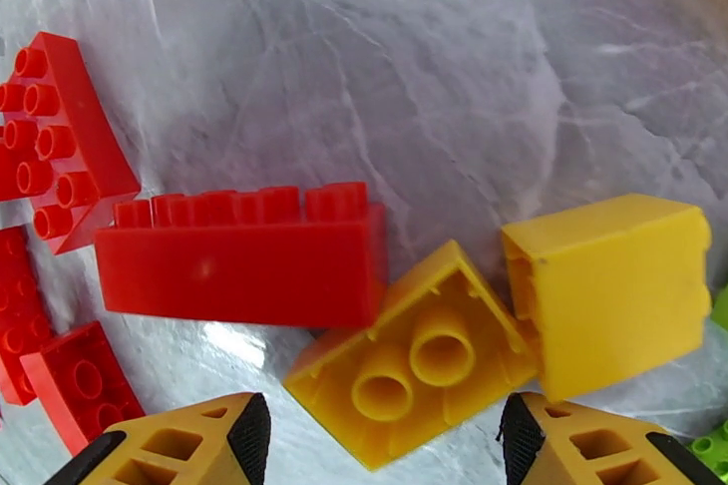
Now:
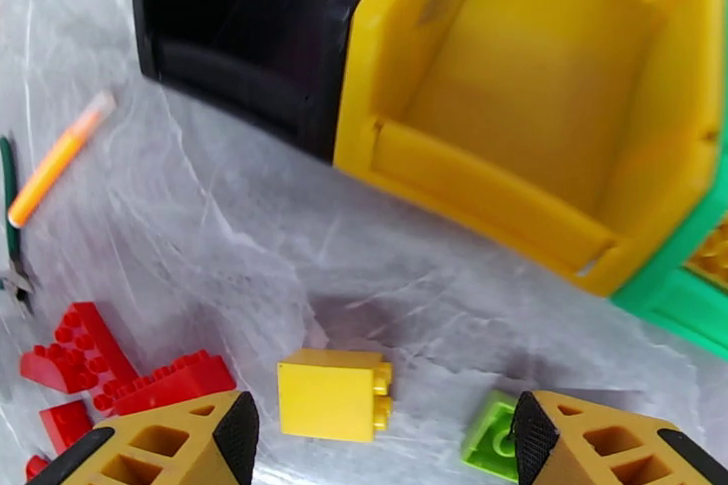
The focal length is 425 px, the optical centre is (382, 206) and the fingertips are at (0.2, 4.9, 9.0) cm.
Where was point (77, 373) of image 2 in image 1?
[16, 164]
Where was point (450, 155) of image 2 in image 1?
out of view
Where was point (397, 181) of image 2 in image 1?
out of view
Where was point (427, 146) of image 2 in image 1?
out of view
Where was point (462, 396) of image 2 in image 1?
[723, 238]
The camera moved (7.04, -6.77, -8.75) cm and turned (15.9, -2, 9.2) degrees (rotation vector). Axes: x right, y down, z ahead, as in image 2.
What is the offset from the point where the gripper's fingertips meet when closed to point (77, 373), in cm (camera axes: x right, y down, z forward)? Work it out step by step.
In image 1: (16, 164)
Lens distortion: too large to triangulate
Estimated depth ≈ 17.7 cm
Right of the camera ≈ -17.7 cm
Down from the camera ≈ 9.7 cm
From the fingertips = (right, down, depth) − fingertips = (-17.7, 9.7, 17.7) − (0.2, 4.9, 9.0) = (-17.9, 4.8, 8.7) cm
Between the fingers? no
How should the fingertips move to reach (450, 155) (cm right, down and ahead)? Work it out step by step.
In image 1: out of view, so can't triangulate
Estimated depth ≈ 14.1 cm
Right of the camera = (x − centre x) × depth / focal length = (450 − 382) × 14.1 / 425 = 2.3 cm
Down from the camera = (y − centre y) × depth / focal length = (155 − 206) × 14.1 / 425 = -1.7 cm
From the fingertips = (right, down, depth) − fingertips = (2.3, -1.7, 14.1) − (0.2, 4.9, 9.0) = (2.1, -6.6, 5.1) cm
Between the fingers? no
